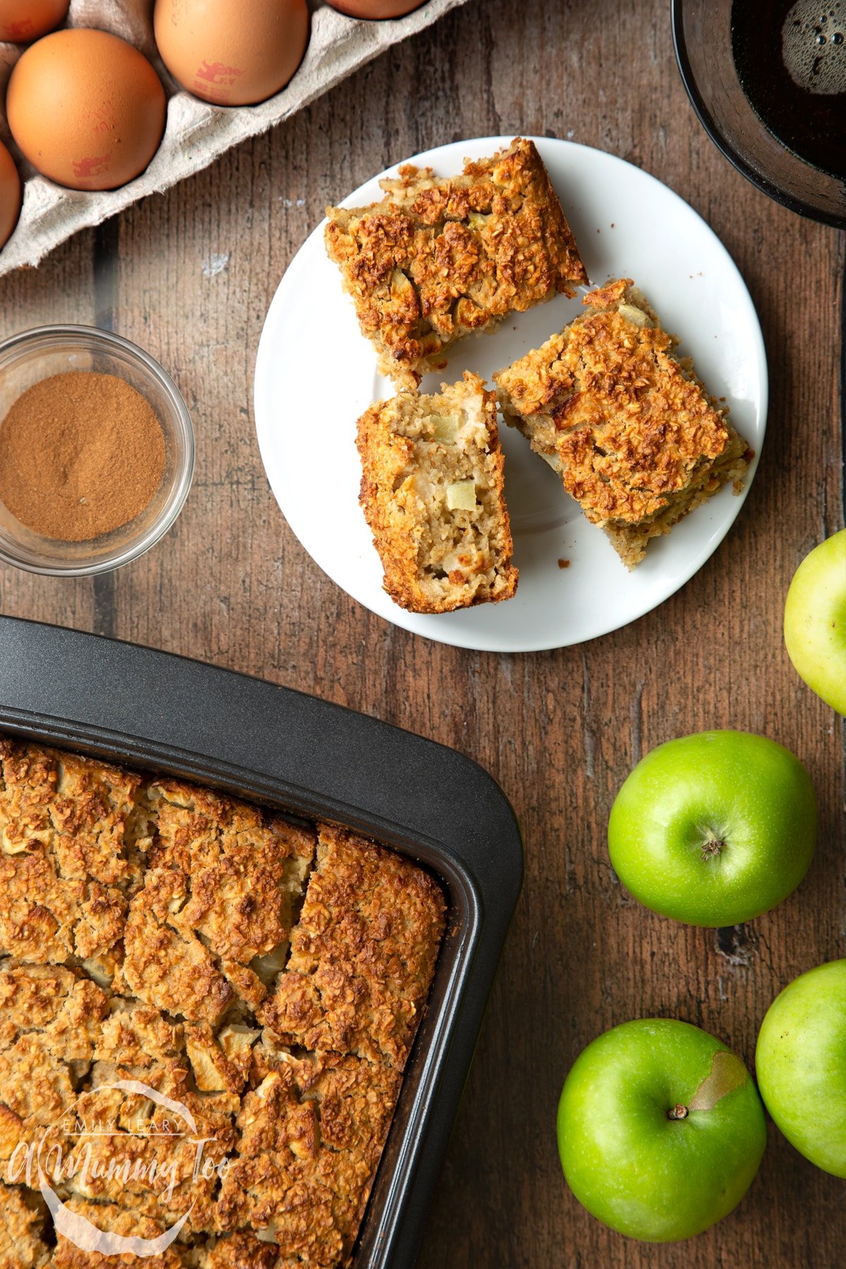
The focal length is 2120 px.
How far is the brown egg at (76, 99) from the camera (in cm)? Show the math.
Edges: (85, 28), (85, 190)
Physical size: about 5.4 cm
Apparent size = 190 - 28 = 162 px
Distance = focal length * physical size / apparent size = 2120 * 5.4 / 162 = 70.7 cm
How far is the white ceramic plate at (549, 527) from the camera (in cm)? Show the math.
Edges: (254, 395), (766, 395)
Physical size: about 17.6 cm
Apparent size = 766 - 254 = 512 px
Distance = focal length * physical size / apparent size = 2120 * 17.6 / 512 = 72.9 cm
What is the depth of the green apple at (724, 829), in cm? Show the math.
Edges: (607, 829), (816, 828)
Physical size: about 6.9 cm
Apparent size = sqrt((816 - 607)^2 + (829 - 828)^2) = 209 px
Distance = focal length * physical size / apparent size = 2120 * 6.9 / 209 = 70.0 cm
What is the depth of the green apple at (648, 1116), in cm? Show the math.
Edges: (661, 1019), (661, 1241)
Physical size: about 7.2 cm
Apparent size = 1241 - 1019 = 222 px
Distance = focal length * physical size / apparent size = 2120 * 7.2 / 222 = 68.8 cm
